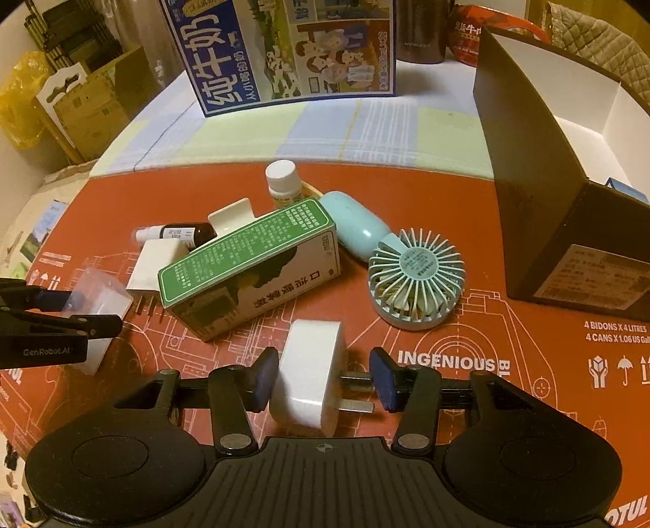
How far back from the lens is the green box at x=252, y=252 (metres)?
0.172m
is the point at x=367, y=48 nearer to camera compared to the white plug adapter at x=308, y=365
No
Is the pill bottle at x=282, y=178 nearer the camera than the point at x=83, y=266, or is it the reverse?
The pill bottle at x=282, y=178
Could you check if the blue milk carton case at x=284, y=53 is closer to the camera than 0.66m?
Yes
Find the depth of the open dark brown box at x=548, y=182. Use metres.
0.135m
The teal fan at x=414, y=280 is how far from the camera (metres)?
0.175m
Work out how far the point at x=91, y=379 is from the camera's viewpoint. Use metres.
0.196m
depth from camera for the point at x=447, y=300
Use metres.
0.168m
